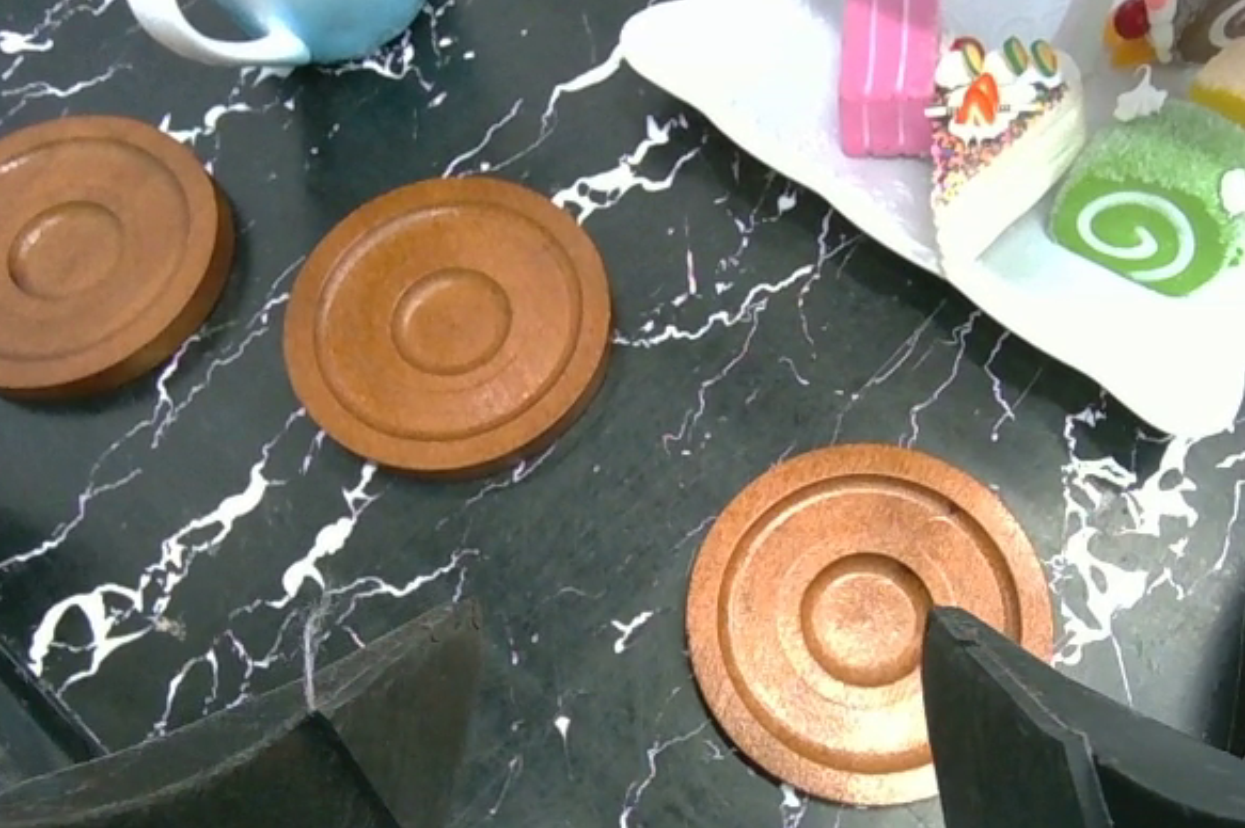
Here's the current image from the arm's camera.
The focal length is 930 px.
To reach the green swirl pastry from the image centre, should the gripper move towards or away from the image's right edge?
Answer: towards
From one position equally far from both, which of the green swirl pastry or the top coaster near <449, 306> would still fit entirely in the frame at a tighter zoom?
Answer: the green swirl pastry
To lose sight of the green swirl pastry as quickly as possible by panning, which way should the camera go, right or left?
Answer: left
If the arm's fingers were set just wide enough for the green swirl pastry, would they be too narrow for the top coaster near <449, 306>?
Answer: yes
